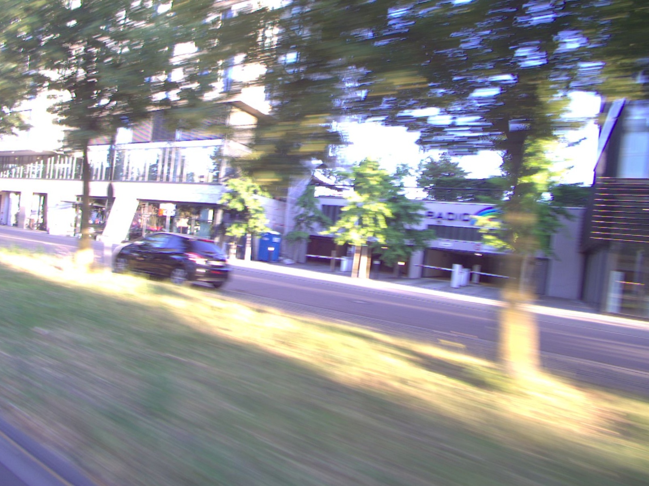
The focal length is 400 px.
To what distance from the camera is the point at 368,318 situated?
10.1 m

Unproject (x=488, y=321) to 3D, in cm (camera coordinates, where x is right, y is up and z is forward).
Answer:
(473, -219, 1174)

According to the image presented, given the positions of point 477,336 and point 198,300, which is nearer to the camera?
point 198,300

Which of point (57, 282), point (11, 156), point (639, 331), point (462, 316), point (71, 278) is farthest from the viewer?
point (11, 156)

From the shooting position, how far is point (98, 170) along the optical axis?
3231 cm

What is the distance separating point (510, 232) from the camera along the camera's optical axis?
204 inches

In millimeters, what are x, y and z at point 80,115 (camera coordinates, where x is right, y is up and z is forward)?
(-5272, 2653, 8503)

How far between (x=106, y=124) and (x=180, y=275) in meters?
4.19

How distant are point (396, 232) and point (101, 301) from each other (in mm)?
20428

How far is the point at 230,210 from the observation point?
24527 mm

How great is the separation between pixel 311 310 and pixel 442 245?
2092 centimetres

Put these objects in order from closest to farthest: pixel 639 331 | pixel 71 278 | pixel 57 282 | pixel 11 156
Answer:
pixel 57 282
pixel 71 278
pixel 639 331
pixel 11 156

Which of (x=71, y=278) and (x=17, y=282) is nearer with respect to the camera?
(x=17, y=282)

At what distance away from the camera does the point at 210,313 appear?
7317mm

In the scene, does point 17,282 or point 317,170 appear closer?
point 317,170

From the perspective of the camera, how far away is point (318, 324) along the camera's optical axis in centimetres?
725

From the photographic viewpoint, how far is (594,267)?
20133 millimetres

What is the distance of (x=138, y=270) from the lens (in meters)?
11.5

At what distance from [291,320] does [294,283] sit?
890cm

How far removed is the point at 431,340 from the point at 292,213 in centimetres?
2549

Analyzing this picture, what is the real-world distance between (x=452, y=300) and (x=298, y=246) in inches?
668

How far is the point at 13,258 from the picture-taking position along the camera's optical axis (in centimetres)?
1192

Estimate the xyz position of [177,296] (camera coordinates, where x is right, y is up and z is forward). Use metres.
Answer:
(-3.20, -1.12, 8.55)
